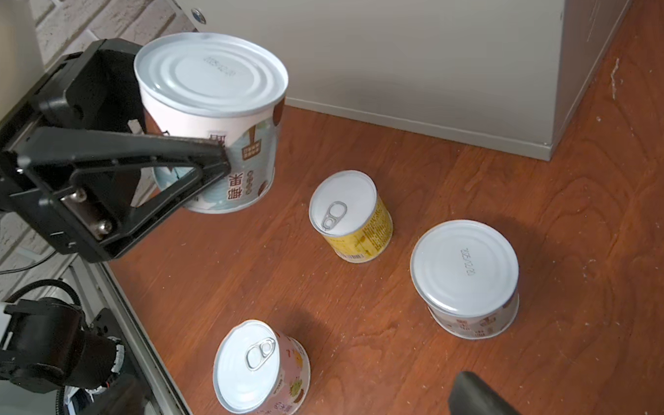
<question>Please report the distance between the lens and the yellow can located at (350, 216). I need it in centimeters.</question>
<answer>In this image, the depth of the yellow can located at (350, 216) is roughly 33.7 centimeters.</answer>
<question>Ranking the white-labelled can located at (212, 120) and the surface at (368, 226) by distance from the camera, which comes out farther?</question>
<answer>Comparing the surface at (368, 226) and the white-labelled can located at (212, 120), the more distant object is the surface at (368, 226).</answer>
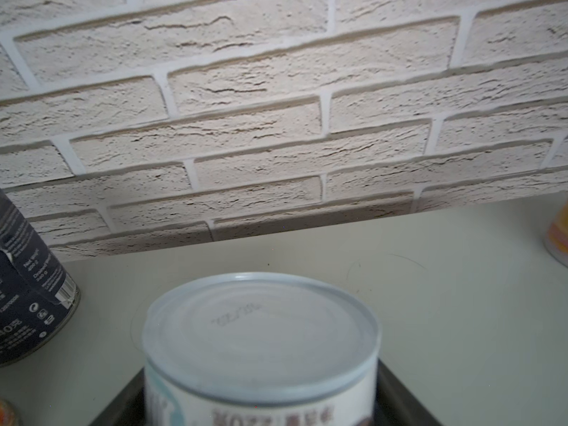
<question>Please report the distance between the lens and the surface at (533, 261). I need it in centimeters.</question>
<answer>In this image, the depth of the surface at (533, 261) is roughly 18.2 centimeters.</answer>
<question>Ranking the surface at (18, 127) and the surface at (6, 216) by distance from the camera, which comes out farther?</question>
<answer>Comparing the surface at (6, 216) and the surface at (18, 127), the more distant object is the surface at (18, 127).</answer>
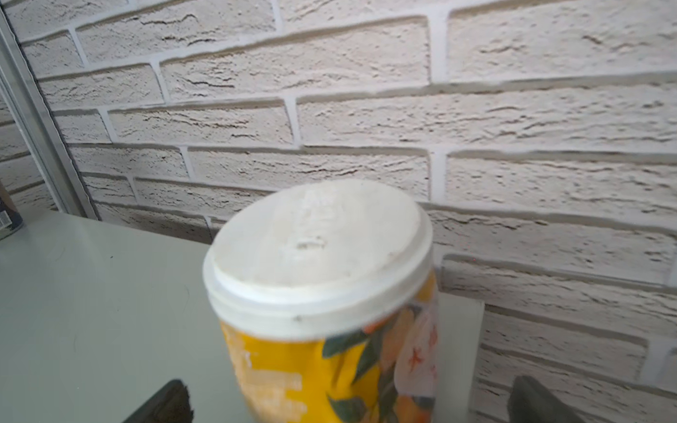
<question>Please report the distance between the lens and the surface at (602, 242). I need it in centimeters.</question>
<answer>In this image, the depth of the surface at (602, 242) is roughly 23.5 centimeters.</answer>
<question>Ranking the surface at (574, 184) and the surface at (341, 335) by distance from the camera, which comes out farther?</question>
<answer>Comparing the surface at (341, 335) and the surface at (574, 184), the more distant object is the surface at (574, 184).</answer>
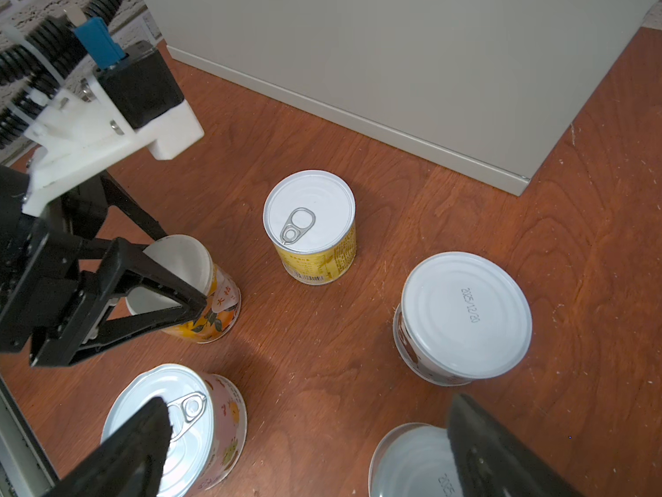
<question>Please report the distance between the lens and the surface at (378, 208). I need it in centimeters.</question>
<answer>In this image, the depth of the surface at (378, 208) is roughly 30.5 centimeters.</answer>
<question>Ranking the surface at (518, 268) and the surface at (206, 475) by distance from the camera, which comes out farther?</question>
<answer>Comparing the surface at (206, 475) and the surface at (518, 268), the more distant object is the surface at (518, 268).</answer>
